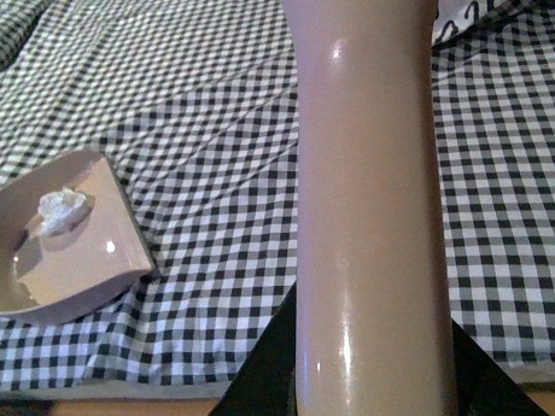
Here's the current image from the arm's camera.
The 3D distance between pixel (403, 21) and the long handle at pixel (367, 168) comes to 28 mm.
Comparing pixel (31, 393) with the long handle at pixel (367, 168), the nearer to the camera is the long handle at pixel (367, 168).
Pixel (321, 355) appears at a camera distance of 71 mm.
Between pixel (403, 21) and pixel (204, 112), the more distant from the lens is pixel (204, 112).
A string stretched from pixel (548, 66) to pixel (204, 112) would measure 449 mm.
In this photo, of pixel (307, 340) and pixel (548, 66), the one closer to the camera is pixel (307, 340).
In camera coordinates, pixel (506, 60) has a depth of 570 mm.
